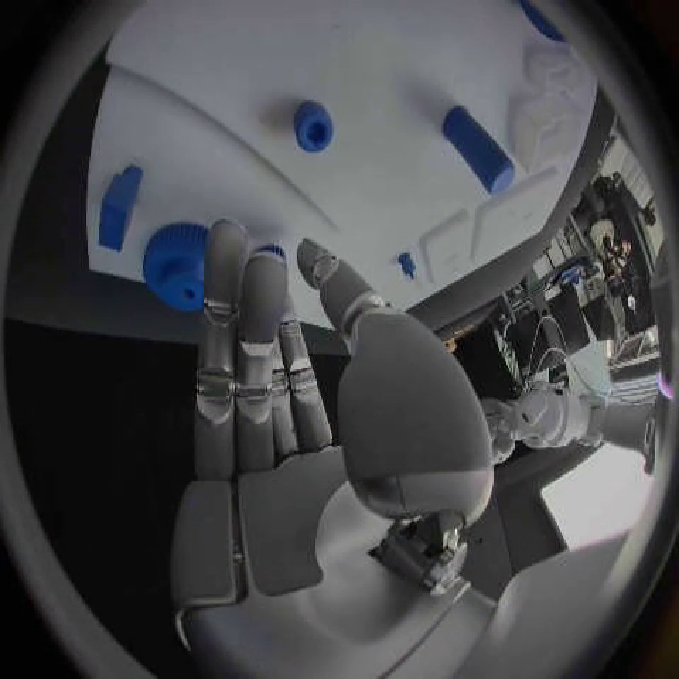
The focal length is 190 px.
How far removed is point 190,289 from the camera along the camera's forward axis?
105 millimetres

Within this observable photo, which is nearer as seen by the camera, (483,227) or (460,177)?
(460,177)

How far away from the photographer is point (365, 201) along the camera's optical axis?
0.362 feet

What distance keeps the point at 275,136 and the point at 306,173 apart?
0.024 metres

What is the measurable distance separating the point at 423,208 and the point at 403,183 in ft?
0.112

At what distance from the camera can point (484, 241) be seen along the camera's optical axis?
0.593ft

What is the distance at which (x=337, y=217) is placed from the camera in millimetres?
116

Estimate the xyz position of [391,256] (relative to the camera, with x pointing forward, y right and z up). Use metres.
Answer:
(0.173, 0.055, 0.063)

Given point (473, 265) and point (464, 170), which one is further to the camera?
point (473, 265)

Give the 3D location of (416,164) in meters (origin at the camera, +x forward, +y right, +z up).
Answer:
(0.089, 0.049, 0.082)

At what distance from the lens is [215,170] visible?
2.62 inches

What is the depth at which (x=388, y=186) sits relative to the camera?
102 mm

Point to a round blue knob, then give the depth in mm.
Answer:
[313, 126], 50 mm

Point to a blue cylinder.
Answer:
[476, 147]

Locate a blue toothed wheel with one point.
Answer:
[177,266]

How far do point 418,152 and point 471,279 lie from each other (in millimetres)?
311

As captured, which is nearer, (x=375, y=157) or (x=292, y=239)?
(x=375, y=157)

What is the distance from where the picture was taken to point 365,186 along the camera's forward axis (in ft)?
0.328

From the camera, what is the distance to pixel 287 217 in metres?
0.106

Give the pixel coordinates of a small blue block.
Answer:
(119, 208)

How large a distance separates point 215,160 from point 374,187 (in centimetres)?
8.8
